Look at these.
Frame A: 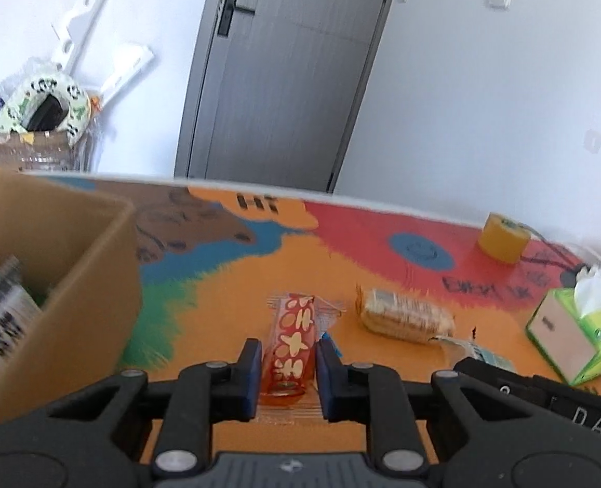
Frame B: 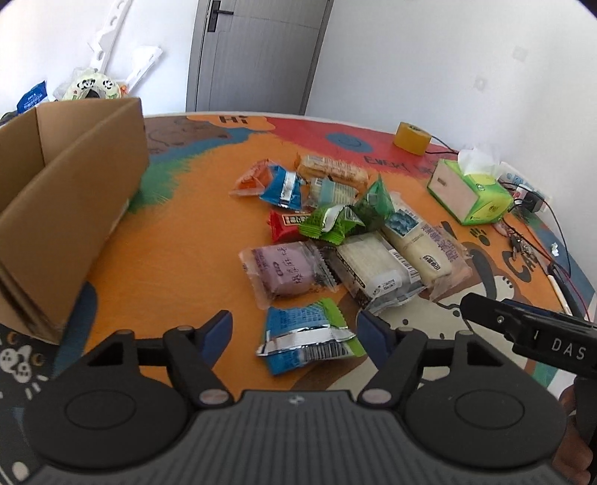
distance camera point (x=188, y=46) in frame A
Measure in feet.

Point (x=188, y=46) in frame A lies at roughly 5.0 feet from the camera.

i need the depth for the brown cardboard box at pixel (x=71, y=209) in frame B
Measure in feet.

The distance between the lens and the brown cardboard box at pixel (x=71, y=209) in frame B is 0.4 feet.

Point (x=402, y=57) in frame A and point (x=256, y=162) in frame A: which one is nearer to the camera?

Between point (x=402, y=57) in frame A and point (x=256, y=162) in frame A, the one more in the foreground is point (x=402, y=57) in frame A.

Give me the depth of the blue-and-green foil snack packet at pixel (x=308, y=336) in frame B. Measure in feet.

The distance between the lens and the blue-and-green foil snack packet at pixel (x=308, y=336) in frame B is 0.5 feet.

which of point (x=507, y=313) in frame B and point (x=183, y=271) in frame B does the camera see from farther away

When point (x=507, y=313) in frame B and point (x=183, y=271) in frame B are compared by camera distance, the farther is point (x=183, y=271) in frame B.

